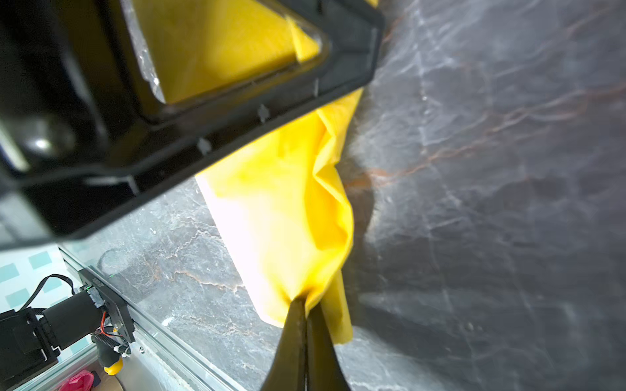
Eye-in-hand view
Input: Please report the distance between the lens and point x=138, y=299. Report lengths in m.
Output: About 0.272 m from the camera.
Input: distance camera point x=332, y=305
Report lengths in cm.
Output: About 9.0 cm.
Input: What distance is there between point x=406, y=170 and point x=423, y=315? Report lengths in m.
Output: roughly 0.049 m
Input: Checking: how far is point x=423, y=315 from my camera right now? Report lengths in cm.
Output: About 8.0 cm from the camera.
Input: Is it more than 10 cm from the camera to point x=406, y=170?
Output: No
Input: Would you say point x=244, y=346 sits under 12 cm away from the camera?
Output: No
